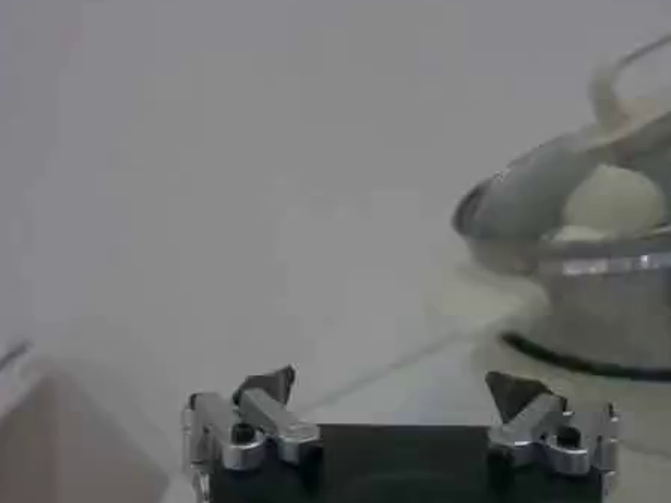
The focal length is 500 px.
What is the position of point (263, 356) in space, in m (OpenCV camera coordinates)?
(-0.091, 0.135, 0.642)

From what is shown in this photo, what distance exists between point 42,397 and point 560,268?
2.148 ft

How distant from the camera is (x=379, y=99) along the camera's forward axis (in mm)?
573

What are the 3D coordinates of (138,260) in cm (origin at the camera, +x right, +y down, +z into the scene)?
(-23.5, 1.1, 61.0)

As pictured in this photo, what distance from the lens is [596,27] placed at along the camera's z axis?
1.827 ft

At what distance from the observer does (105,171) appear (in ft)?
1.92

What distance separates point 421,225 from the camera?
23.95 inches

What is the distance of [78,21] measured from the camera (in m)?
0.55

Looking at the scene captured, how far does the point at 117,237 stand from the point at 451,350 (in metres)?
0.43

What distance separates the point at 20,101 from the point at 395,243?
452 millimetres

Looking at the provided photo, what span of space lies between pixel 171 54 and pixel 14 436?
519 mm

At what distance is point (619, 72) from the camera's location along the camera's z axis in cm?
56.9

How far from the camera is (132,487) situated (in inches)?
26.99

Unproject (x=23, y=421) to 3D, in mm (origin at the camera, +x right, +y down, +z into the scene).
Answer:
(-397, 217, 653)

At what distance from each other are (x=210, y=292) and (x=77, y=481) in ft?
1.07

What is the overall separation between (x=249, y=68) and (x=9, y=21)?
0.833ft

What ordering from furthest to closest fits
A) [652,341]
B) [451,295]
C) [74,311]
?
1. [74,311]
2. [451,295]
3. [652,341]

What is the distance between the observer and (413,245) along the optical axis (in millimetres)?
614

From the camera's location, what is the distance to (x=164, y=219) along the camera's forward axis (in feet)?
1.97

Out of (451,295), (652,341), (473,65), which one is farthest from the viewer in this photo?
(473,65)

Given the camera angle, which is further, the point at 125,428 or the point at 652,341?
the point at 125,428

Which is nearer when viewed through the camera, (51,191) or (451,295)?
(451,295)

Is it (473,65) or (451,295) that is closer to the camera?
(451,295)
